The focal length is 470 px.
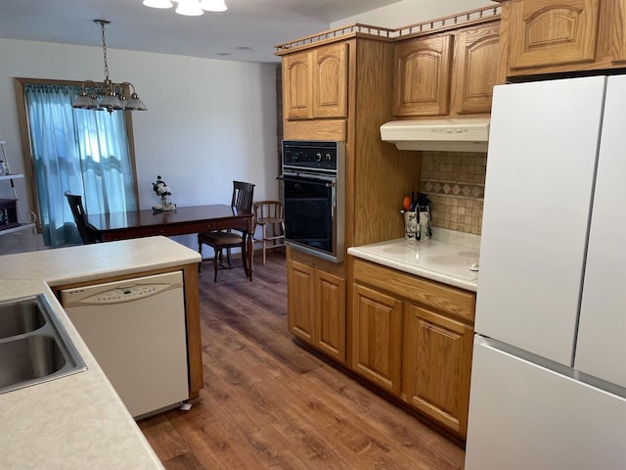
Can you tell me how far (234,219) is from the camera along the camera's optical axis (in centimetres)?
483

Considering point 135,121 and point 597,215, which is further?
point 135,121

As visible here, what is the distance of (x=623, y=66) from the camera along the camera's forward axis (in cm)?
153

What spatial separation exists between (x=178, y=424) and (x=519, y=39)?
2.44 meters

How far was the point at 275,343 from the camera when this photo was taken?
3.55m

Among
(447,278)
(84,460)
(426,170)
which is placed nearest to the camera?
(84,460)

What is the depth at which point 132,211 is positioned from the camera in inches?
204

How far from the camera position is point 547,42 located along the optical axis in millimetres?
1683

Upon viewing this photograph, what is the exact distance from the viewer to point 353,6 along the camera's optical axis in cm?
323

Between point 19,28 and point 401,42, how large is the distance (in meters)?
3.33

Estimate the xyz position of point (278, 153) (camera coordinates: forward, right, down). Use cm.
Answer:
(623, -46, -109)

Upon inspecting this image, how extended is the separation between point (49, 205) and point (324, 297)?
3.30m

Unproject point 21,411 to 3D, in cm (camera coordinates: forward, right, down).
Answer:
(110, -69, 42)

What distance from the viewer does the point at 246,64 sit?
5.83 meters

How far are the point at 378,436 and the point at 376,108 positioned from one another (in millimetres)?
1806

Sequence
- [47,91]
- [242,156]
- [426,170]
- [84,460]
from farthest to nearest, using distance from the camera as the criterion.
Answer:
1. [242,156]
2. [47,91]
3. [426,170]
4. [84,460]

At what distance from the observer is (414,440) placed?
2398 millimetres

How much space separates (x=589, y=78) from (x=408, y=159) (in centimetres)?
150

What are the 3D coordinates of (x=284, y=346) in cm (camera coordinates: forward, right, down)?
(349, -22, 83)

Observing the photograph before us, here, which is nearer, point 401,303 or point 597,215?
point 597,215

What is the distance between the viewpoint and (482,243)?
1.86 metres

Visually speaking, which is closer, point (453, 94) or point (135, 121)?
point (453, 94)

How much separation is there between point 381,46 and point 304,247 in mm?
1316
